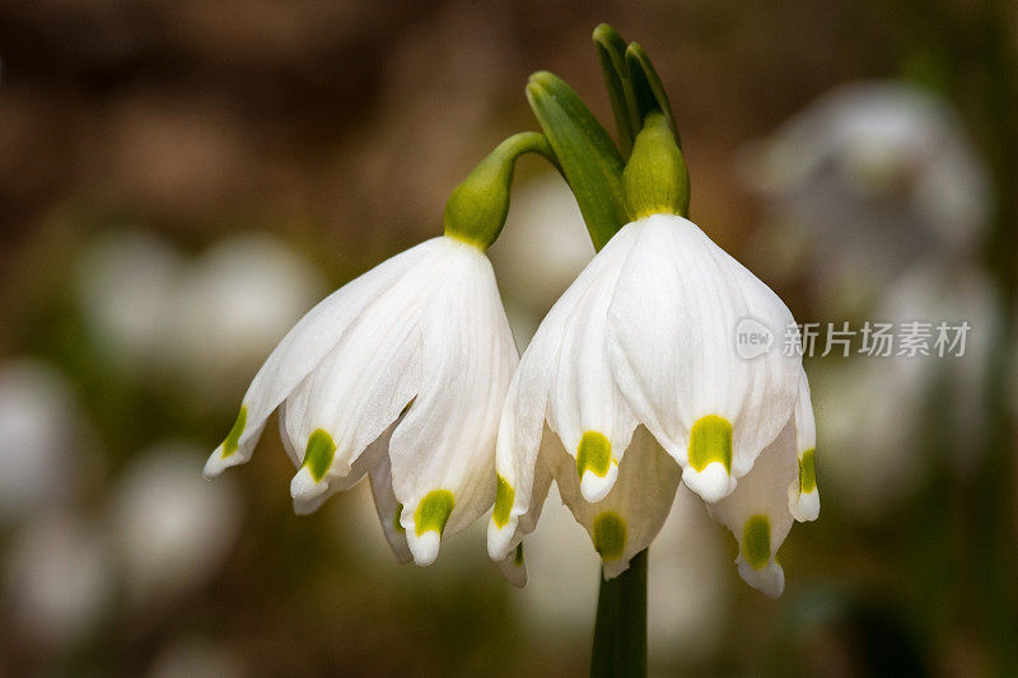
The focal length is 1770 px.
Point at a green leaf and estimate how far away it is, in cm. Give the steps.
Pixel: (582, 154)
Edge pixels: (542, 71), (616, 230)
Size in the image = √((616 - 542)² + (230 - 71)²) = 175 px
Actual size ≈ 1.3 cm
Depth = focal length × actual size / size in the image = 1770 × 1.3 / 175 = 13.1 cm
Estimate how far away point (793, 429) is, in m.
0.12
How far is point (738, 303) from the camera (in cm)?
11.5
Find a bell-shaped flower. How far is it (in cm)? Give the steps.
Pixel: (657, 387)
Edge pixels: (500, 559), (725, 253)
Size in the image = √((725 - 500)² + (559 - 253)²) = 380 px
Actual size ≈ 2.5 cm
Depth = focal length × actual size / size in the image = 1770 × 2.5 / 380 = 11.6 cm
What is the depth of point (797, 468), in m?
0.12
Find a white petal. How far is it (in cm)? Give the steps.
Pixel: (564, 410)
Edge pixels: (500, 560), (620, 232)
Size in the image = √((620 - 500)² + (560 - 232)²) = 349 px
Actual size ≈ 2.3 cm
Depth = focal length × actual size / size in the image = 1770 × 2.3 / 349 = 11.7 cm
